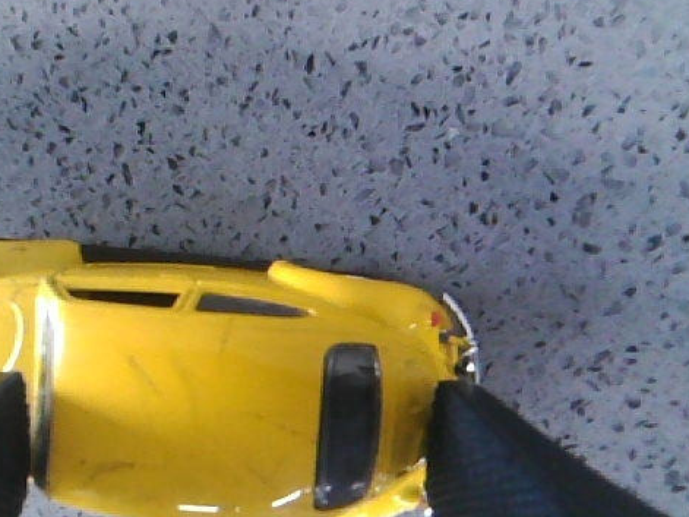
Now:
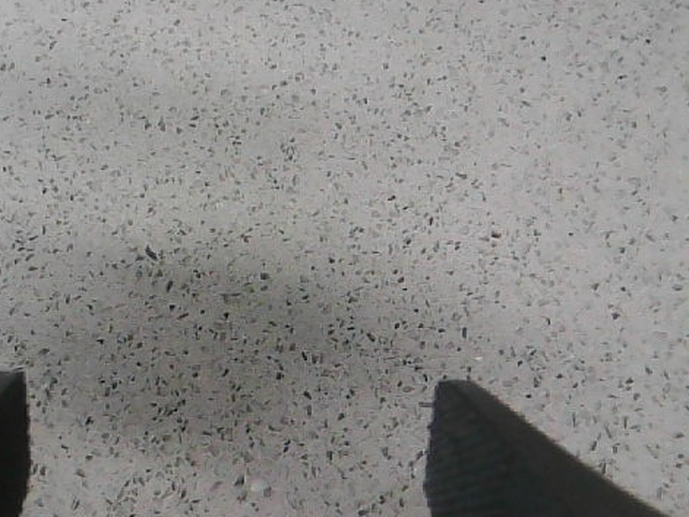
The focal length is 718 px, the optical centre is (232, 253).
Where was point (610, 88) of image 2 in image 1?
out of view
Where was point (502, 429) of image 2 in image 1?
on the gripper
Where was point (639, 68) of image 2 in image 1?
out of view
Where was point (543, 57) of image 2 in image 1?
out of view
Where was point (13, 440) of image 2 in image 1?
on the gripper
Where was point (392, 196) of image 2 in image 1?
out of view
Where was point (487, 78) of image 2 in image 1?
out of view
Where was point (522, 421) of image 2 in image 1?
on the gripper
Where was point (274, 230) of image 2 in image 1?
out of view
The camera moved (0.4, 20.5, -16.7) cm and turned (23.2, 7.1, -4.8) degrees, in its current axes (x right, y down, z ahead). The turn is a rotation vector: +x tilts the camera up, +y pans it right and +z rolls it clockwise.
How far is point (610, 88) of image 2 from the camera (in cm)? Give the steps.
In image 1: out of view, so can't triangulate
Depth: about 26.8 cm
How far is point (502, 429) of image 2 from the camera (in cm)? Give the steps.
In image 1: it moves with the camera, so can't triangulate
Depth: about 9.6 cm
